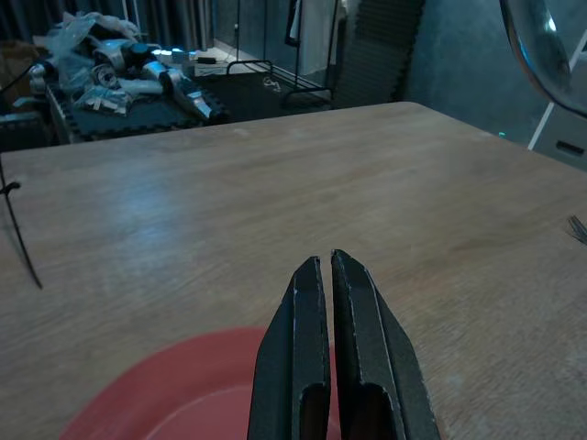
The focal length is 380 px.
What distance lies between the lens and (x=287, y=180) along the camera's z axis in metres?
0.473

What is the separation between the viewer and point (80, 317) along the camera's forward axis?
0.275m

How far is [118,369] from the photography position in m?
0.242

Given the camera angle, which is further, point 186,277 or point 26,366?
point 186,277

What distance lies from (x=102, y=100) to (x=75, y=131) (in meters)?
0.166

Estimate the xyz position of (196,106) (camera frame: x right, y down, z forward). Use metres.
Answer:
(-0.348, -0.401, 1.283)

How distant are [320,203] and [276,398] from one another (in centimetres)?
37.2

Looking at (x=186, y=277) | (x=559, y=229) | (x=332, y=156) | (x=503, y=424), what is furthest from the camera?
(x=332, y=156)

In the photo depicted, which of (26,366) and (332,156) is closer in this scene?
(26,366)

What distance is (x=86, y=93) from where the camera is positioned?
1.279 meters

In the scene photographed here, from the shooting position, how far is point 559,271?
360 millimetres

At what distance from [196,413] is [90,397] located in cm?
6.6

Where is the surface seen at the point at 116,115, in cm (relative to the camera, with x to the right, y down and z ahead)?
(-61.5, -36.5, 126.2)

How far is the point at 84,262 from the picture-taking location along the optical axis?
1.061 feet

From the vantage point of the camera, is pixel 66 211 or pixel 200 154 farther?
pixel 200 154

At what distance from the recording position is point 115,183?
1.427 feet

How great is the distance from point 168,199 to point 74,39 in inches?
55.31

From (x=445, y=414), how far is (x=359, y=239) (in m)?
0.180

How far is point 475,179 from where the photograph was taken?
20.30 inches

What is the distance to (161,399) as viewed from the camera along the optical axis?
0.721 ft

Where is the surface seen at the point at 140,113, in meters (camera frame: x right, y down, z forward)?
(-0.551, -0.388, 1.309)

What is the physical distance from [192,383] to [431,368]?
15.9 cm

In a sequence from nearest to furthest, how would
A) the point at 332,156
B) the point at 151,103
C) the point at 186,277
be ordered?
the point at 186,277, the point at 332,156, the point at 151,103
